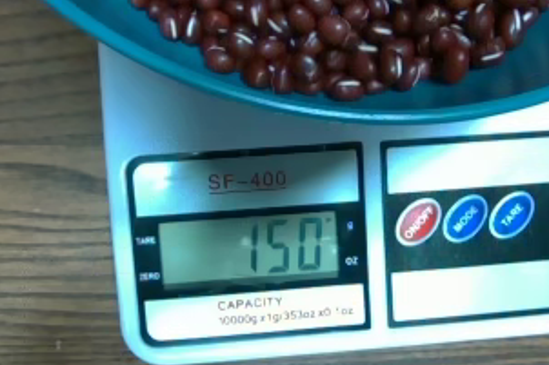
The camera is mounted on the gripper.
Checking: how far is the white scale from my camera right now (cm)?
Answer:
17.5 centimeters from the camera.
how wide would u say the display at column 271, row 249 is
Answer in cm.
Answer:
The display at column 271, row 249: about 1.9 centimeters.
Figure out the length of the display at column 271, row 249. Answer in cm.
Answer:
About 5.2 centimeters, I think.
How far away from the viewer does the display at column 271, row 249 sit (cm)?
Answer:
The display at column 271, row 249 sits about 17.5 centimeters away.
